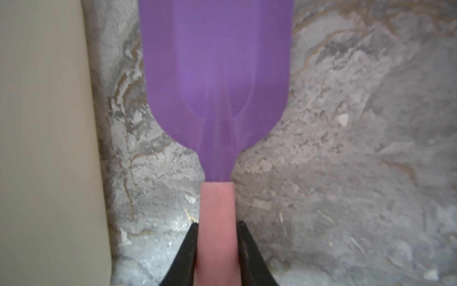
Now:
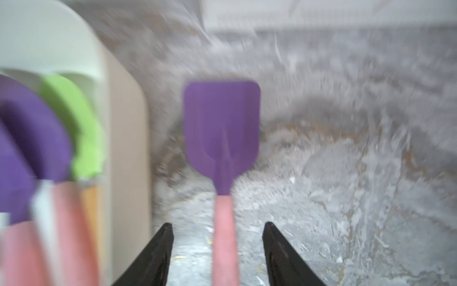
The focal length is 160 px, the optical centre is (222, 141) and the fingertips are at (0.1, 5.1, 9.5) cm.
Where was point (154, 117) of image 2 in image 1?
[97, 21]
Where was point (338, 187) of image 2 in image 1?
[453, 136]
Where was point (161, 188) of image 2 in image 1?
[118, 134]
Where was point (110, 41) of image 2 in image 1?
out of view
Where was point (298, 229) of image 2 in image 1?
[346, 212]
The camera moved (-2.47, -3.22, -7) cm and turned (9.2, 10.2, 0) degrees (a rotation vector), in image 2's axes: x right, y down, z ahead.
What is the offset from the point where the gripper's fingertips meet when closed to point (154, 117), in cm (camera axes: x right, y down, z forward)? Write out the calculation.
Match in image 1: (97, 21)
Lens distortion: small
Corrected for the turn = (97, 21) rotated by (-9.2, -10.2, 0) degrees = (61, 42)
Shift in x = 61 - 154 = -93 px
Pixels from centre = 61 - 222 = -161 px
Depth = (focal length * move right - pixels from centre * move ahead) / shift = (160 * (-2.47) - (-161) * (-7)) / (-93) = (-395.2 - 1127) / (-93) = -1522.2 / (-93) = 16.4 cm
Right of the camera: about -7.0 cm
Down from the camera: about -2.3 cm
From the fingertips = (right, down, depth) - fingertips = (-7.0, -2.3, 16.4) - (0.1, 5.1, 9.5) = (-7.1, -7.4, 6.9) cm
Between the fingers? no
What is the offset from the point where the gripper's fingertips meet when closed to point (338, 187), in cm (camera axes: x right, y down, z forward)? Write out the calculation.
Match in image 1: (453, 136)
Lens distortion: small
Corrected for the turn = (453, 136) rotated by (-9.2, -10.2, 0) degrees = (384, 160)
Shift in x = 384 - 338 = 46 px
Pixels from centre = 384 - 222 = 162 px
Depth = (focal length * move right - pixels from centre * move ahead) / shift = (160 * (-2.47) - 162 * (-7)) / 46 = (-395.2 - (-1134)) / 46 = 738.8 / 46 = 16.1 cm
Right of the camera: about 11.8 cm
Down from the camera: about 4.3 cm
From the fingertips = (right, down, depth) - fingertips = (11.8, 4.3, 16.1) - (0.1, 5.1, 9.5) = (11.7, -0.8, 6.6) cm
Between the fingers? no
